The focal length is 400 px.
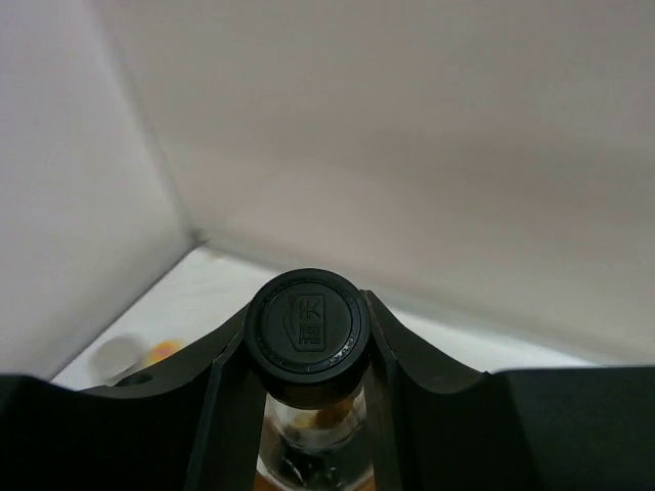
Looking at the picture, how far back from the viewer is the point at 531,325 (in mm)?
582

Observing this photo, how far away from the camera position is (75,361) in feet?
2.094

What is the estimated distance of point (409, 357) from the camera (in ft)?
0.275

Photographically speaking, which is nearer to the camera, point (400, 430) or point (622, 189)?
point (400, 430)

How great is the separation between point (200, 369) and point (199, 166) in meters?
0.706

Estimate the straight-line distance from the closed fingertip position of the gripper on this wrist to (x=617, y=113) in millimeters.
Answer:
357

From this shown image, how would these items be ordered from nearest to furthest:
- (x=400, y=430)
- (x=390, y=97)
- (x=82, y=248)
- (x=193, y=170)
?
(x=400, y=430)
(x=390, y=97)
(x=82, y=248)
(x=193, y=170)

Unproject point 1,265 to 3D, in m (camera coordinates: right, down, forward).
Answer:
(-0.460, 0.023, 0.558)

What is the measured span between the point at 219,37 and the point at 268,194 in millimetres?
251

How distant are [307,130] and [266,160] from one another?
108mm

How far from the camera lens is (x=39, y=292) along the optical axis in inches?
24.14

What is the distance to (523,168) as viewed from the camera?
0.429 meters

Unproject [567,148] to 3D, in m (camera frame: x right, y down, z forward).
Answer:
(0.234, -0.099, 0.392)

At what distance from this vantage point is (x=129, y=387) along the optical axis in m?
0.065

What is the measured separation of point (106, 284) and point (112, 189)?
0.562ft

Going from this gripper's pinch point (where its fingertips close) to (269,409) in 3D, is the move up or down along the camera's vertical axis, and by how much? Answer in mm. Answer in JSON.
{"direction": "down", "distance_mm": 31}

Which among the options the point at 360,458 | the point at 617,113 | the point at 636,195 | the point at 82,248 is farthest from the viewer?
the point at 82,248

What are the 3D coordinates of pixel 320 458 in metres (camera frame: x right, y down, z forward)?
(-0.003, 0.074, 0.141)

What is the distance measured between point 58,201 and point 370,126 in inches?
18.82

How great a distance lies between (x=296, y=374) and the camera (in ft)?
0.304

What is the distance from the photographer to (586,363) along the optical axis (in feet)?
1.747

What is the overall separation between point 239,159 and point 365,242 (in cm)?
24.9

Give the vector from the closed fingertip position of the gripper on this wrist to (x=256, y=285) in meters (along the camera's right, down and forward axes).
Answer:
(-0.124, 0.046, 0.565)

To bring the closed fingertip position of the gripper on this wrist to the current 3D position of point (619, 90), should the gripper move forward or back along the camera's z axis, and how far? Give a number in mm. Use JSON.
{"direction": "forward", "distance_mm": 190}

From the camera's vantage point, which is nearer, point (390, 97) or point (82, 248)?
point (390, 97)

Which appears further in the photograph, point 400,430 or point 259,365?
point 259,365

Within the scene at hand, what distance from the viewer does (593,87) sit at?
13.70 inches
